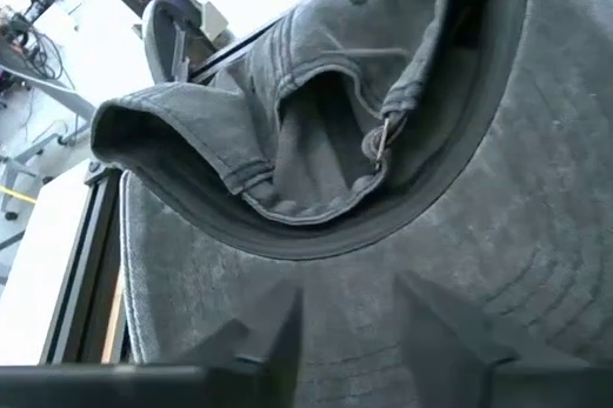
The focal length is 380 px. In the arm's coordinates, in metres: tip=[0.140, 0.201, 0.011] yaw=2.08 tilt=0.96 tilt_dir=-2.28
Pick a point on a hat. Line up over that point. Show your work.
Hat: pixel (425, 235)
Where the gripper would land: (351, 286)
Gap right in the picture: about 0.023 m
Gap up in the picture: about 0.011 m
Picture right, in the arm's axes = (cos(yaw), sin(yaw)) = (cos(2.08), sin(2.08)) = (-0.487, 0.873)
Picture up, in the arm's axes = (-sin(yaw), cos(yaw)) = (-0.873, -0.487)
Move = gap right * picture right + gap up * picture up = 0.023 * (-0.487, 0.873) + 0.011 * (-0.873, -0.487) = (-0.021, 0.015) m
Target = tip + move = (0.140, 0.201) + (-0.021, 0.015) = (0.119, 0.216) m
Length of the move = sqrt((-0.021)^2 + 0.015^2) = 0.026 m
Lined up before moving (within 0.02 m)? 0.026 >= 0.02, so no
